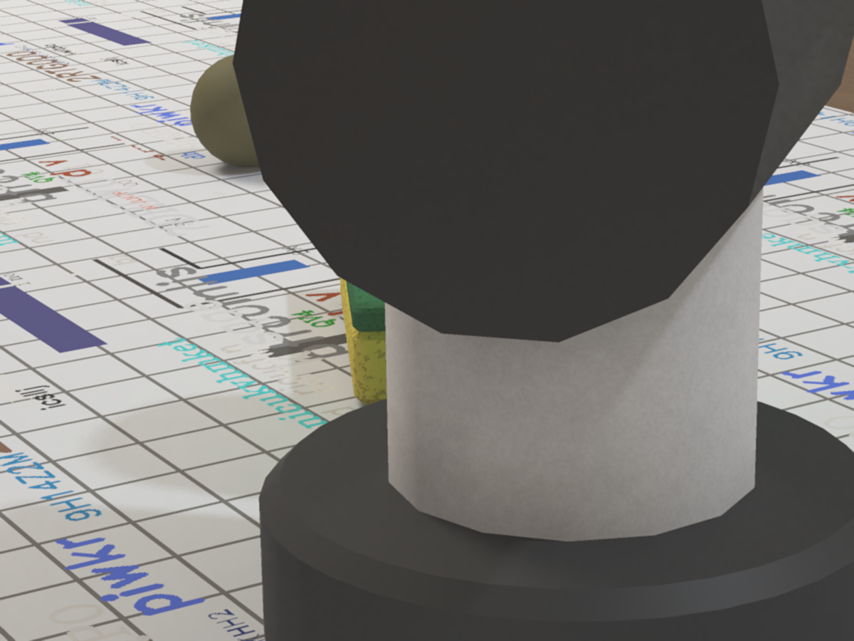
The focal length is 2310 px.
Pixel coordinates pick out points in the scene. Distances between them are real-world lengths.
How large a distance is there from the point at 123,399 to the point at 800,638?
0.777 ft

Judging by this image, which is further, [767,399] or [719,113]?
[767,399]

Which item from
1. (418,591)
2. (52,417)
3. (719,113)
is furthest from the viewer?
(52,417)

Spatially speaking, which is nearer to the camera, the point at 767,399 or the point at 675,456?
the point at 675,456

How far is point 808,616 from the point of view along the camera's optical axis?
0.393 meters

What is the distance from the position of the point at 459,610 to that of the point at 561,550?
0.078ft

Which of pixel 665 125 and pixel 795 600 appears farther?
pixel 795 600

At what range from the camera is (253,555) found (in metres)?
0.485

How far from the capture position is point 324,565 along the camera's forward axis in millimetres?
399

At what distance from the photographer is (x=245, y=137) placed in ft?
2.612

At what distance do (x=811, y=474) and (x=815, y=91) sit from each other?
73 mm

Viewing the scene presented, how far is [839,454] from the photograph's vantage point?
0.438 metres

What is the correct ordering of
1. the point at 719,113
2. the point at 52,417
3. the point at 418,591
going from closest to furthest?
the point at 719,113, the point at 418,591, the point at 52,417

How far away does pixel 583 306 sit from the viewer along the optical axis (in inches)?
14.59

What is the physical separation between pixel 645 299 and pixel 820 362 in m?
0.243

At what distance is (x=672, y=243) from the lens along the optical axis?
36.3 centimetres

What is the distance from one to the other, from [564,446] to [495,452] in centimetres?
1.2

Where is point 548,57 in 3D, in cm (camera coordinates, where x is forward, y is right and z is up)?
(36.0, 1.9, 4.1)

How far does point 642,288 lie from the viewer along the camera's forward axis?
14.43 inches

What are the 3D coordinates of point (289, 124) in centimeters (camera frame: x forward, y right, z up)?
(37.7, -2.3, 3.2)

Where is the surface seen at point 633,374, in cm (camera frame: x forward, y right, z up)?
(39.3, 3.5, -0.9)

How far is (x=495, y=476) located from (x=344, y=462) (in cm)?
4.7

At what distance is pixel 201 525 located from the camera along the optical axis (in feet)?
1.644
